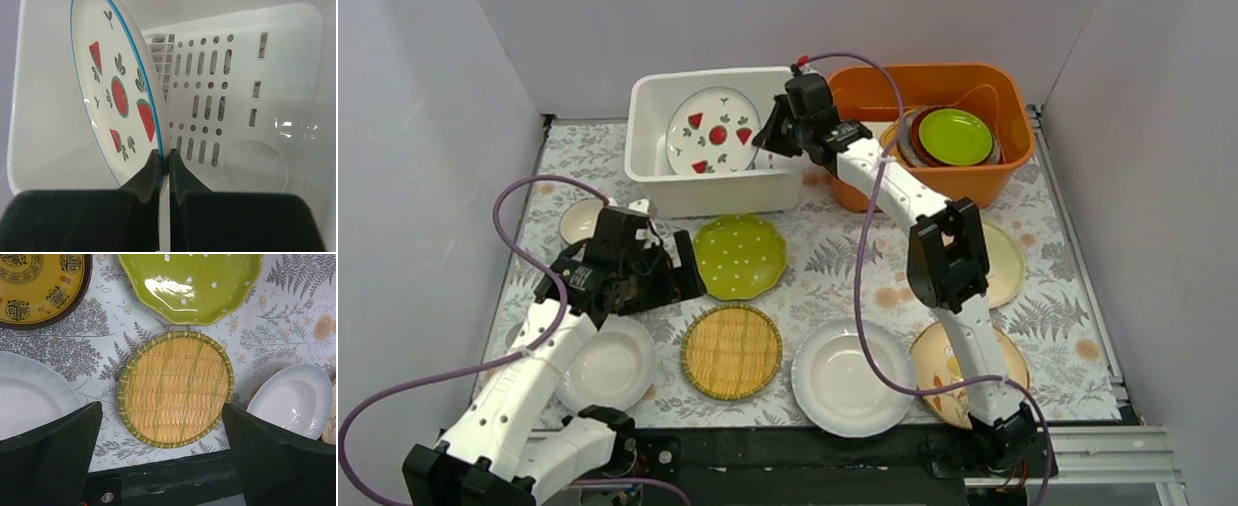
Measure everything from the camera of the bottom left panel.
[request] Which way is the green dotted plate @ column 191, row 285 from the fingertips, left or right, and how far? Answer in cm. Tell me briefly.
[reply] About 3.7 cm to the right.
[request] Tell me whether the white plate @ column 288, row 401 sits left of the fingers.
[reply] no
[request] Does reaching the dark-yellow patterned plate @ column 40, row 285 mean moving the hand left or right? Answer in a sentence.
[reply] The answer is left.
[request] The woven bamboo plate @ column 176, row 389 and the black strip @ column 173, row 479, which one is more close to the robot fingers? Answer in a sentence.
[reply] That's the woven bamboo plate.
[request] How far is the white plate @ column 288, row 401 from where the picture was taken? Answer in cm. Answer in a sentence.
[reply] I'd say 39.2 cm.
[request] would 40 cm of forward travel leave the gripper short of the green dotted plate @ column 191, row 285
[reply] no
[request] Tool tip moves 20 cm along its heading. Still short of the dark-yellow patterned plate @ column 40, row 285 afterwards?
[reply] no
